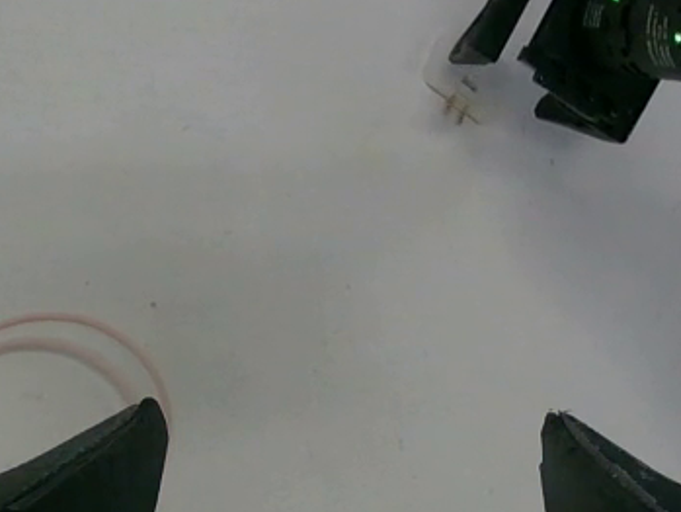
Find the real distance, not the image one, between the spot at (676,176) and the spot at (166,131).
I'd say 46.5 cm.

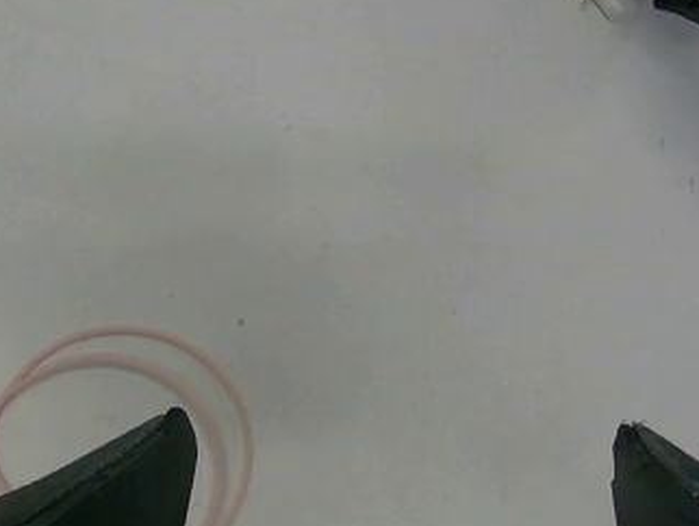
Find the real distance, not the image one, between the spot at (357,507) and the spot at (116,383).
I'd say 13.1 cm.

